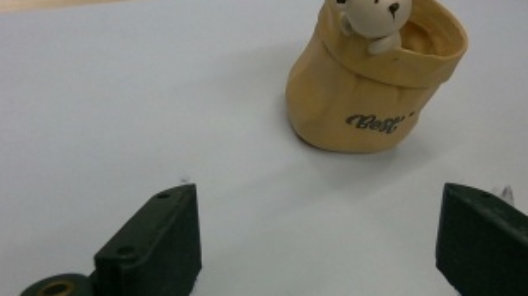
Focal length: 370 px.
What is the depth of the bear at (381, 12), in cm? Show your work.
True size ≈ 3.1 cm
Opposite edges: (341, 24), (410, 5)
Apparent size = √((410 − 341)² + (24 − 5)²) = 72 px
Distance from the camera = focal length × true size ÷ apparent size = 370 × 3.1 ÷ 72 = 15.9 cm
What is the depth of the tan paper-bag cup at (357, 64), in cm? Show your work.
True size ≈ 7.2 cm
Opposite edges: (310, 41), (428, 100)
Apparent size = √((428 − 310)² + (100 − 41)²) = 132 px
Distance from the camera = focal length × true size ÷ apparent size = 370 × 7.2 ÷ 132 = 20.2 cm
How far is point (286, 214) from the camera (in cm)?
19.7
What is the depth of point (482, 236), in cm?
8.3
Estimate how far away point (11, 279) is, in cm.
14.8
